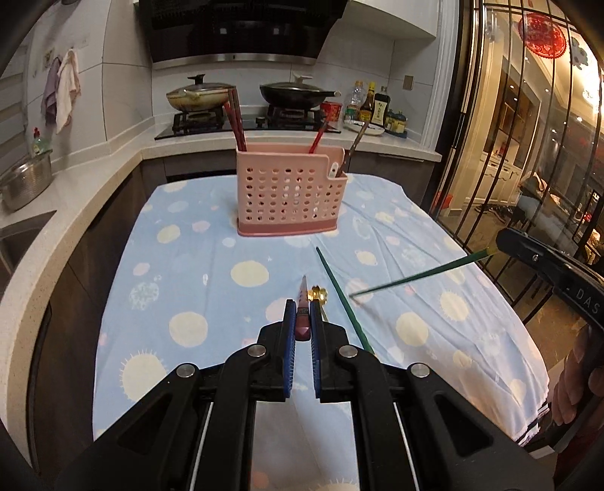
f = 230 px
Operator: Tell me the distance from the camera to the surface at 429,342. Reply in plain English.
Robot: The photo places the surface at 429,342 at a depth of 10.3 inches.
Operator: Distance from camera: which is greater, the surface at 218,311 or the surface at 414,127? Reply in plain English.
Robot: Of the two, the surface at 218,311 and the surface at 414,127, the farther is the surface at 414,127.
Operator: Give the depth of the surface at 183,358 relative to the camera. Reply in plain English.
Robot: Along the camera's viewing axis, the surface at 183,358 is 8.3 inches out.
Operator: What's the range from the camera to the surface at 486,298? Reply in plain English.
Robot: The camera depth at the surface at 486,298 is 13.1 inches.
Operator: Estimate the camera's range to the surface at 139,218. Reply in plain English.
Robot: The depth of the surface at 139,218 is 15.6 inches.
